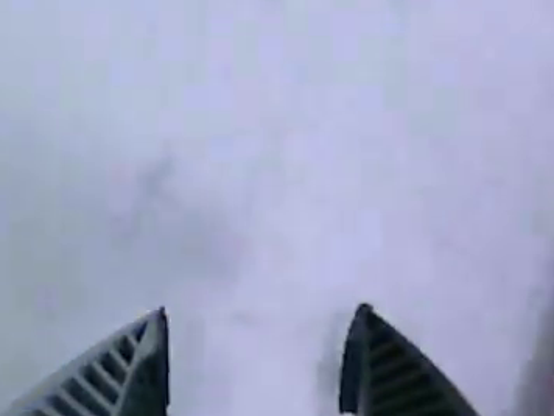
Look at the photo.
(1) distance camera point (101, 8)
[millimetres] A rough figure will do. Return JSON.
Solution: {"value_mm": 150}
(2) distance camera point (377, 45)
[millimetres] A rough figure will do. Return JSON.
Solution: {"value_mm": 157}
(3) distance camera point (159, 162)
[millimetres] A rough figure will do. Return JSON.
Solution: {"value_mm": 150}
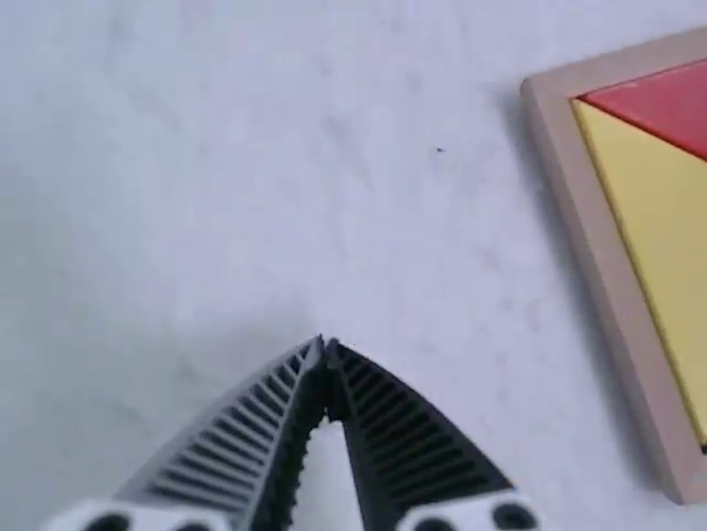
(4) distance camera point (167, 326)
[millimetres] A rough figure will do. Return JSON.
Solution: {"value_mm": 138}
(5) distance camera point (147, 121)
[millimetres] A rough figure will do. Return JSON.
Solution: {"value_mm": 146}
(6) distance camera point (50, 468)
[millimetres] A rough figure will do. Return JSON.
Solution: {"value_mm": 134}
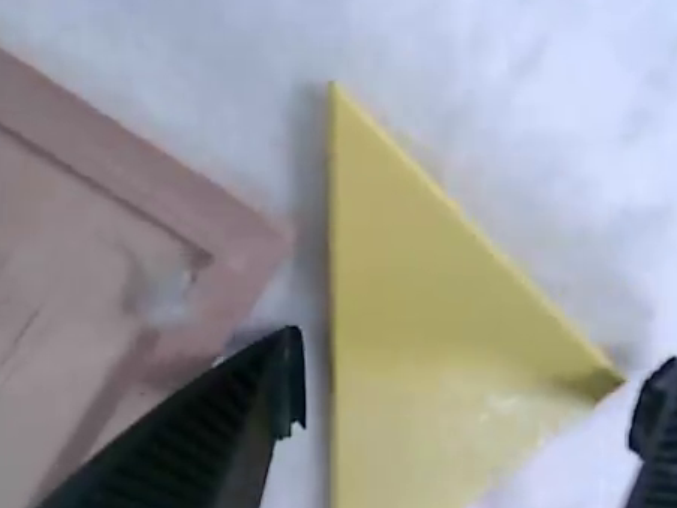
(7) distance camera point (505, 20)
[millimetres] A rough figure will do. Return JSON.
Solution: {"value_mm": 99}
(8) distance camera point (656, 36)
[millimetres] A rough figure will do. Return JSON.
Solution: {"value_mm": 101}
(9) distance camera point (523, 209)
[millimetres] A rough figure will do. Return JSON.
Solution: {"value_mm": 109}
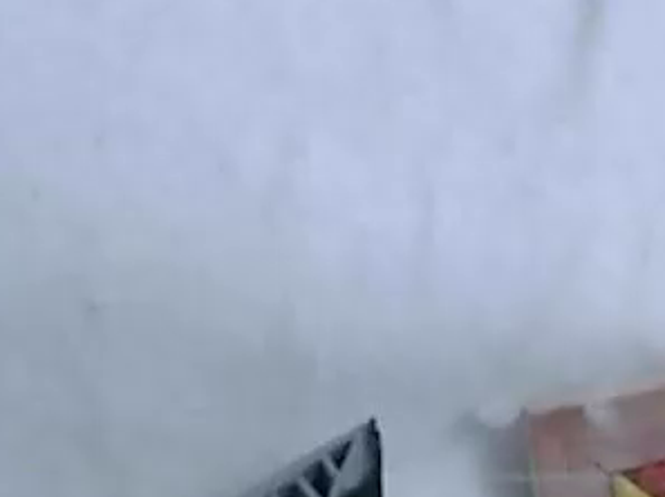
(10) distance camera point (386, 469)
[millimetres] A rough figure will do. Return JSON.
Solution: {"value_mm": 133}
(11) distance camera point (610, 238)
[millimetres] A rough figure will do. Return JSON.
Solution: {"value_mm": 133}
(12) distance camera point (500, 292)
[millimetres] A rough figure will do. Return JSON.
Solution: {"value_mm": 133}
